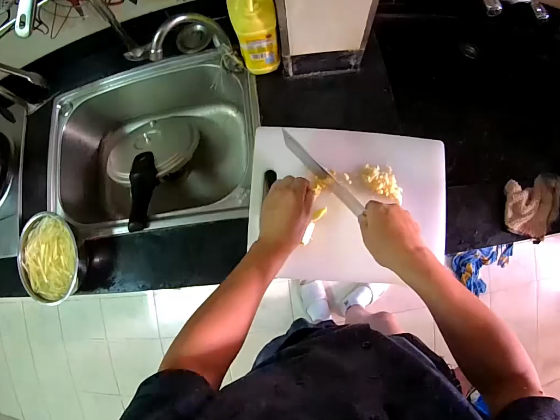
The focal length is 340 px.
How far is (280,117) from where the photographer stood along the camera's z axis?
2.249 ft

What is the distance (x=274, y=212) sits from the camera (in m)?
0.498

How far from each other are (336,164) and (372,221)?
0.609 ft

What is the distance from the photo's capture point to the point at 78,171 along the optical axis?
2.505ft

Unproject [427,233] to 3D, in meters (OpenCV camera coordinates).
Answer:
(0.266, 0.040, 0.562)

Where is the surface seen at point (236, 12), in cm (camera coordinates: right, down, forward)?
(-6.9, -31.7, 46.7)

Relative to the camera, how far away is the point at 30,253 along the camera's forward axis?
0.569 m

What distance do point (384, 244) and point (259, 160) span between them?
0.293 meters

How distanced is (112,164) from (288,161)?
0.445m

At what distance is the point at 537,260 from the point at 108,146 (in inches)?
66.29

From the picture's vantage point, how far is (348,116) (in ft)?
2.200

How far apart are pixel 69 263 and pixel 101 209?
10.65 inches

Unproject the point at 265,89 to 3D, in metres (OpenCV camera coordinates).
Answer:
(-0.029, -0.248, 0.661)

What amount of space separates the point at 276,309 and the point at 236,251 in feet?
2.371

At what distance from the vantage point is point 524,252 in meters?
1.170

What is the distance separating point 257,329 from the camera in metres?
1.041

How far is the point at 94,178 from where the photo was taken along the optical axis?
0.788m

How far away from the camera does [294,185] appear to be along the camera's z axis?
0.518 meters
